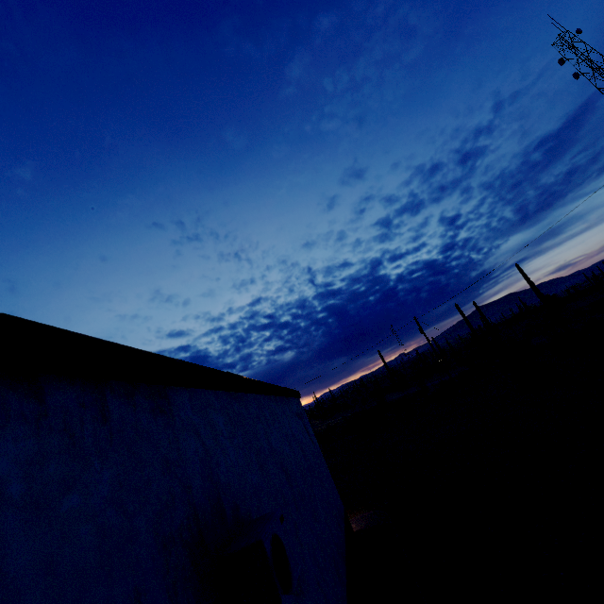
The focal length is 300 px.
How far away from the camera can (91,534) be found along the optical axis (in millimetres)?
1535

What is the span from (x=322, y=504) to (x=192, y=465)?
595 cm

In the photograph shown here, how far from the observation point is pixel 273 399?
7.14 meters

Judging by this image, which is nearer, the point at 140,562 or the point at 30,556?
the point at 30,556

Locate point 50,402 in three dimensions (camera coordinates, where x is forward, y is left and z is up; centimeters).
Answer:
(164, 136, -55)

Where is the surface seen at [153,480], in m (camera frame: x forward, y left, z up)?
(2.13, 1.05, -1.26)

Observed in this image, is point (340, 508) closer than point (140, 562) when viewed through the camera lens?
No

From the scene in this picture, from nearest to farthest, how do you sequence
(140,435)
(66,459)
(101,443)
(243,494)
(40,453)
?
(40,453)
(66,459)
(101,443)
(140,435)
(243,494)

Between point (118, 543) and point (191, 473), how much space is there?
0.97 m

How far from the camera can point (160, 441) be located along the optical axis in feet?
7.89

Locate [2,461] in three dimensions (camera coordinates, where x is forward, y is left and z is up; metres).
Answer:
(1.30, 1.29, -0.69)

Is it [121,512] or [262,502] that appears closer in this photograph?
[121,512]

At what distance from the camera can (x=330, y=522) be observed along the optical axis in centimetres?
734

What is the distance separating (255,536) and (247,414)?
235 centimetres

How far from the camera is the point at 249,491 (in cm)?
361

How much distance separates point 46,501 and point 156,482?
33.1 inches

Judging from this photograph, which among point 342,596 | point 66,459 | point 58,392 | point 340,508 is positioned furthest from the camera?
point 340,508

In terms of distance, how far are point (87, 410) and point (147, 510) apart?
767 mm

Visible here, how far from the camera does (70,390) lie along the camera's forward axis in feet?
5.89

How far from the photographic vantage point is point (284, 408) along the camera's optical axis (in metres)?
8.04

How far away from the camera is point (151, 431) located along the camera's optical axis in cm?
234

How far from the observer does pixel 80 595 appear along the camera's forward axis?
1.37 m

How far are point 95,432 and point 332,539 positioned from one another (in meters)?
6.93
